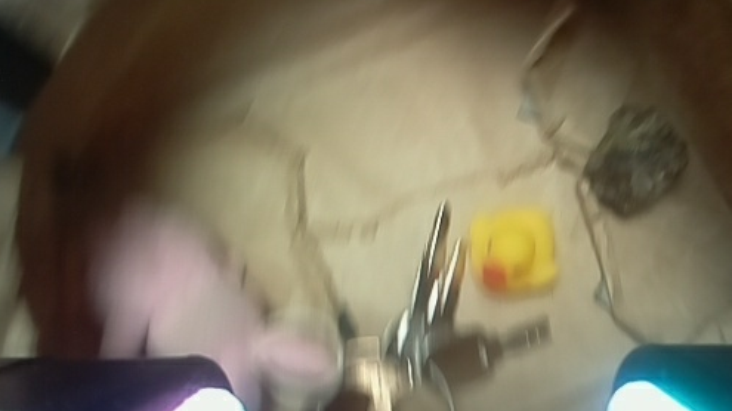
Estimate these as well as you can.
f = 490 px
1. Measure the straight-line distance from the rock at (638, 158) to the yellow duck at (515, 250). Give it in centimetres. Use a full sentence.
Measured in 3D, the distance from the rock at (638, 158) to the yellow duck at (515, 250) is 5.4 cm.
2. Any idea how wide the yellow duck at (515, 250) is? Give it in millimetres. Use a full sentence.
Measured across, the yellow duck at (515, 250) comes to 30 mm.
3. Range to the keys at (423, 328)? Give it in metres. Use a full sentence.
The estimated depth of the keys at (423, 328) from the camera is 0.186 m.
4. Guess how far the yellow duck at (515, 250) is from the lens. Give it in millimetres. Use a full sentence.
The distance between the lens and the yellow duck at (515, 250) is 169 mm.
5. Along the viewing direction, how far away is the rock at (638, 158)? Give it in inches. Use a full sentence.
The estimated depth of the rock at (638, 158) from the camera is 6.6 in.
